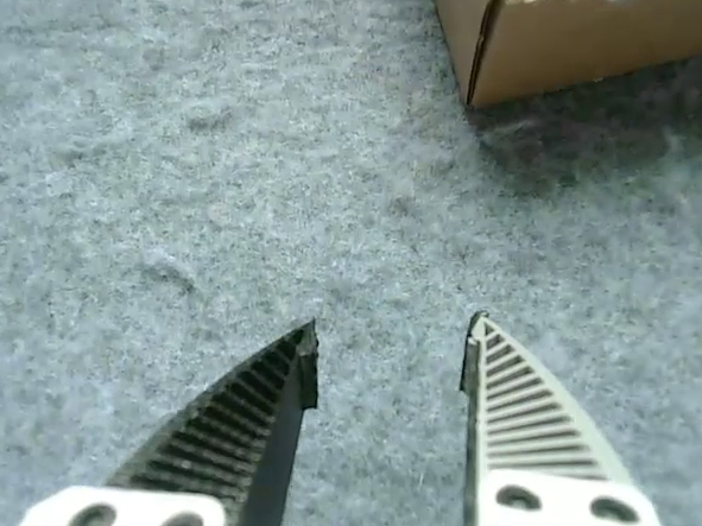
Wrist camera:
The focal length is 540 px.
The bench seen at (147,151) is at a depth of 6.6 inches.
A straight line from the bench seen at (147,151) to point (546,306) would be 5.0 inches long.
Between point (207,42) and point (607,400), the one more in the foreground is point (607,400).
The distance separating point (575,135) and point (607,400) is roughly 2.9 inches.
